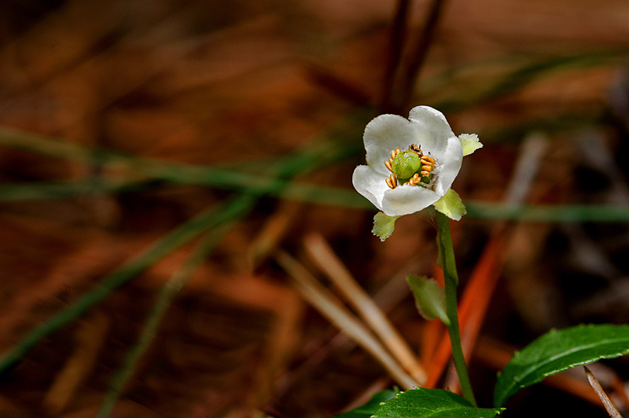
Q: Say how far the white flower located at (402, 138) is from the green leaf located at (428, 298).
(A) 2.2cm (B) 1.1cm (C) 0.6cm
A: A
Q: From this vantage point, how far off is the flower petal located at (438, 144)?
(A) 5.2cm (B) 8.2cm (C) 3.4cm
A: B
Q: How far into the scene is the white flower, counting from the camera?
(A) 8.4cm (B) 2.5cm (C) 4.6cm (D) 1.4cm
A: A
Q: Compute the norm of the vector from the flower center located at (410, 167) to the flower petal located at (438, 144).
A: 0.6cm
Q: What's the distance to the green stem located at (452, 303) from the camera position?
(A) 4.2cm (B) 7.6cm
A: B
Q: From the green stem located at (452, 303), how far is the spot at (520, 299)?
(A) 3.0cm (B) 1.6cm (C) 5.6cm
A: C
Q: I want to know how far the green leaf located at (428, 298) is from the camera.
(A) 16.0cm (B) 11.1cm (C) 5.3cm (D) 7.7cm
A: D
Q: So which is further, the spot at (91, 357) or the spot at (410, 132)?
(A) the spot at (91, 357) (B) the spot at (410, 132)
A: A
